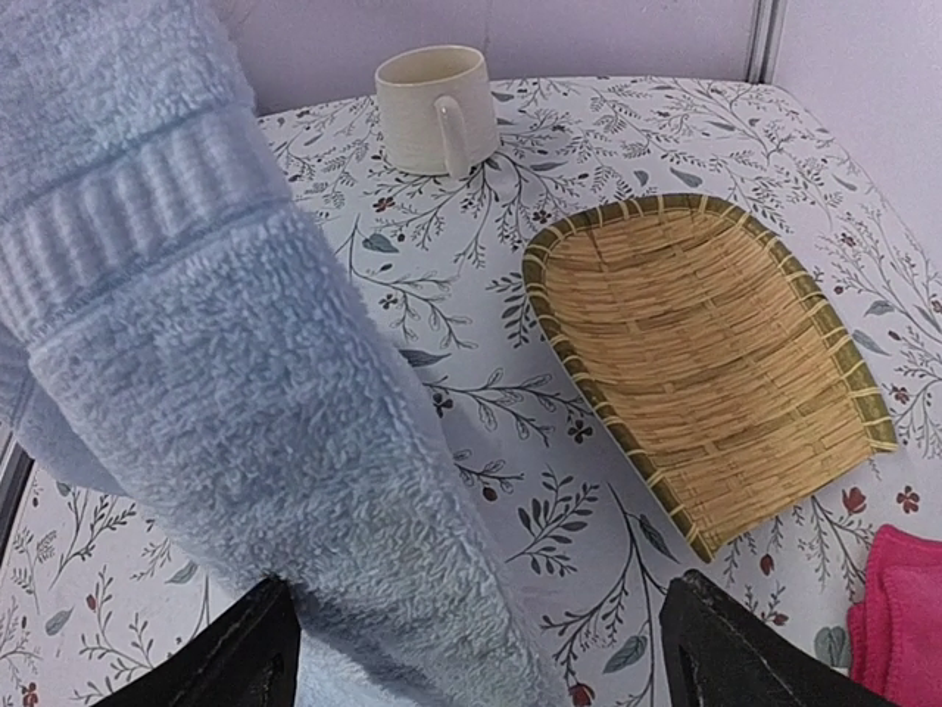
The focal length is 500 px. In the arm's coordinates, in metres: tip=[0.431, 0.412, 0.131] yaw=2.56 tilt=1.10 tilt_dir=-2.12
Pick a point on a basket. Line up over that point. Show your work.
Basket: at (708, 352)
Going straight down, the gripper lands at: (479, 607)
Offset right in the image ≈ 0.122 m
Offset up in the image ≈ 0.139 m
Image right, in the arm's axes = (cos(yaw), sin(yaw)) = (cos(2.56), sin(2.56)) = (-0.836, 0.549)
Image up, in the arm's axes = (-sin(yaw), cos(yaw)) = (-0.549, -0.836)
Move = offset right × image right + offset up × image up = 0.122 × (-0.836, 0.549) + 0.139 × (-0.549, -0.836) = (-0.178, -0.049) m
Goal = tip + move = (0.431, 0.412) + (-0.178, -0.049) = (0.253, 0.363) m
Length of the move = √((-0.178)² + (-0.049)²) = 0.185 m
Lined up before moving (within 0.02 m)? 0.185 ≥ 0.02, so no
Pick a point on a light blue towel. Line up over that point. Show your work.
Light blue towel: at (192, 323)
Going straight down, the gripper lands at: (479, 607)
Offset right in the image ≈ -0.041 m
Offset up in the image ≈ 0.033 m
Image right, in the arm's axes = (cos(yaw), sin(yaw)) = (cos(2.56), sin(2.56)) = (-0.836, 0.549)
Image up, in the arm's axes = (-sin(yaw), cos(yaw)) = (-0.549, -0.836)
Move = offset right × image right + offset up × image up = -0.041 × (-0.836, 0.549) + 0.033 × (-0.549, -0.836) = (0.016, -0.050) m
Goal = tip + move = (0.431, 0.412) + (0.016, -0.050) = (0.447, 0.362) m
Length of the move = √(0.016² + (-0.050)²) = 0.052 m
Lined up before moving (within 0.02 m)? 0.052 ≥ 0.02, so no
